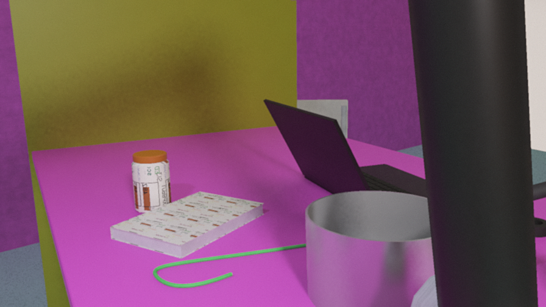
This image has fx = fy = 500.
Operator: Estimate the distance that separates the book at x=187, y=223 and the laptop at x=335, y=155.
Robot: about 307 millimeters
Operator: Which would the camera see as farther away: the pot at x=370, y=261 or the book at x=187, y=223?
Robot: the book
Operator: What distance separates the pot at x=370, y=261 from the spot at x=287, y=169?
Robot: about 793 millimeters
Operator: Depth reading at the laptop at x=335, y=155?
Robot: about 962 millimeters
